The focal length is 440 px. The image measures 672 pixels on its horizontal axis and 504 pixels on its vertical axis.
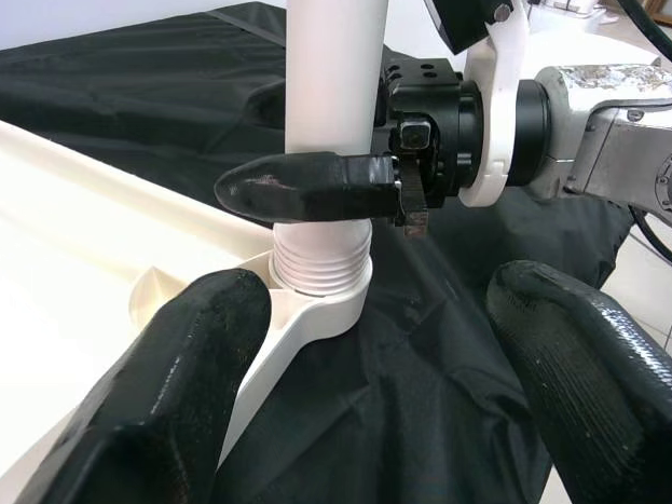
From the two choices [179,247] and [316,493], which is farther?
[179,247]

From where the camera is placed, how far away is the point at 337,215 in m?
0.168

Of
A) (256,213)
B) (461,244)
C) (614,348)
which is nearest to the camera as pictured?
(614,348)

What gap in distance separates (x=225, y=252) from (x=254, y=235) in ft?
0.071

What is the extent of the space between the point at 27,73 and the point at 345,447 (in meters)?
0.455

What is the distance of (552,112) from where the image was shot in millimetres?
187

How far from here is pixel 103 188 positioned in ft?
0.883

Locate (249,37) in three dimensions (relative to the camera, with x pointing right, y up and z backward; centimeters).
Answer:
(-11.5, 28.5, -58.3)

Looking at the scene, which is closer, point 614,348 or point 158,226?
point 614,348

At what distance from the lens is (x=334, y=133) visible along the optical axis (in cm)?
16.6

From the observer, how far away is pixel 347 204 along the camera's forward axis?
0.543 ft

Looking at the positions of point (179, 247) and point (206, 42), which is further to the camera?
point (206, 42)

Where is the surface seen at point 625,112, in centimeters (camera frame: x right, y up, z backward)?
(11.8, 5.7, -17.8)

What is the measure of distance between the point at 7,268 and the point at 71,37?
413mm

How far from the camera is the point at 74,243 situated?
25.1cm

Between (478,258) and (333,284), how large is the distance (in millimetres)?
121

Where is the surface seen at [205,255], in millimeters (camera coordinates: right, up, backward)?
(-74, -2, -249)

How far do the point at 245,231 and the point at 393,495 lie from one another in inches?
5.82

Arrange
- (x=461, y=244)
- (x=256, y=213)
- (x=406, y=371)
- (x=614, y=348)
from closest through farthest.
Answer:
(x=614, y=348)
(x=256, y=213)
(x=406, y=371)
(x=461, y=244)

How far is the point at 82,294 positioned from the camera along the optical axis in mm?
231

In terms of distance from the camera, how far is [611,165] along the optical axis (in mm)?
189

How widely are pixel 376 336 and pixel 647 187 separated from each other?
142 mm

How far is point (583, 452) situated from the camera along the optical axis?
0.067 m
